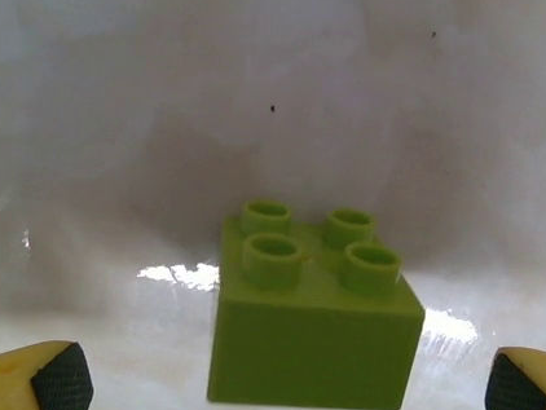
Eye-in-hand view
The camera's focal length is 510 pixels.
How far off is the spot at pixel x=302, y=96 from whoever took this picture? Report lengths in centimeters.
9.5 cm
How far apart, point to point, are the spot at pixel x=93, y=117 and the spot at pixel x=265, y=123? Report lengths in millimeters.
32 mm
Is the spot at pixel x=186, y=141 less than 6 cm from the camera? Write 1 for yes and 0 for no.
0
